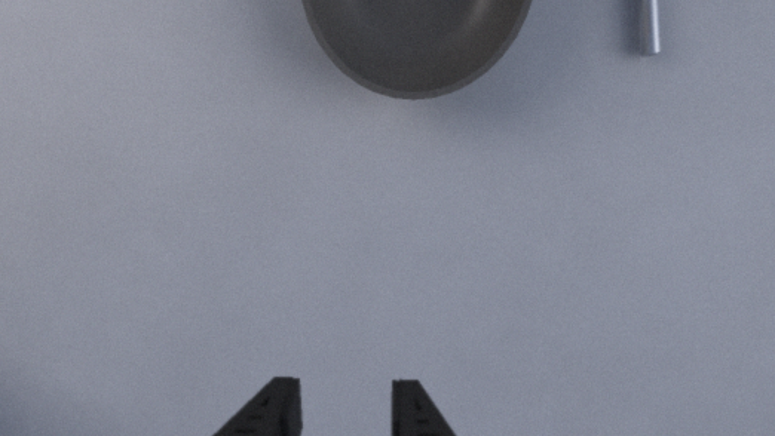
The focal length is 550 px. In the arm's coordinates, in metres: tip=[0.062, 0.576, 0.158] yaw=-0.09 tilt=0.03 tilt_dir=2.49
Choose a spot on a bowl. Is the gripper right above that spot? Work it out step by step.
Bowl: at (416, 6)
Spot straight below the gripper: (379, 225)
Gap right in the image ≈ 0.015 m
Gap up in the image ≈ 0.097 m
Image right, in the arm's axes = (cos(yaw), sin(yaw)) = (cos(-0.09), sin(-0.09)) = (0.996, -0.090)
Image up, in the arm's axes = (-sin(yaw), cos(yaw)) = (0.090, 0.996)
Move = gap right × image right + gap up × image up = 0.015 × (0.996, -0.090) + 0.097 × (0.090, 0.996) = (0.024, 0.095) m
Target = tip + move = (0.062, 0.576) + (0.024, 0.095) = (0.086, 0.671) m
Length of the move = √(0.024² + 0.095²) = 0.098 m
Lined up (within 0.02 m)? 0.098 ≥ 0.02, so no
